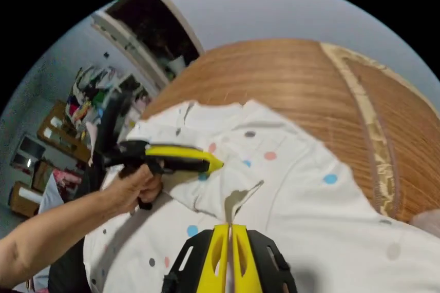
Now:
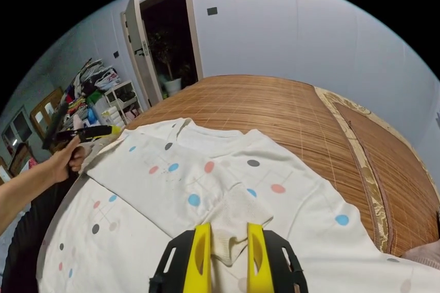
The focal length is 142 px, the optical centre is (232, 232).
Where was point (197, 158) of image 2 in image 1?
[202, 138]
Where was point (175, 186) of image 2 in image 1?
hidden
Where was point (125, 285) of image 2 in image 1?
[157, 246]
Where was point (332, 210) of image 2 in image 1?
[322, 170]
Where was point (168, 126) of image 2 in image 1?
[175, 112]
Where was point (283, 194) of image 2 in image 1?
[275, 160]
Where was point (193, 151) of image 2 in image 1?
[198, 132]
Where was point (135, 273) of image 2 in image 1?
[163, 236]
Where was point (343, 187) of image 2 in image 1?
[343, 146]
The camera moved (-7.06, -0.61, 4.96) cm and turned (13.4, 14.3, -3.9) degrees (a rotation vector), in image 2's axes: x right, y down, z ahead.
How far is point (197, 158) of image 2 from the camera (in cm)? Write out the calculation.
Match in image 1: (202, 138)
Lens distortion: too large to triangulate
Depth by eye ≈ 28.5 cm
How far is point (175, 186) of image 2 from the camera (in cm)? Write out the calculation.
Match in image 1: hidden, so can't triangulate
Depth by eye ≈ 26.5 cm
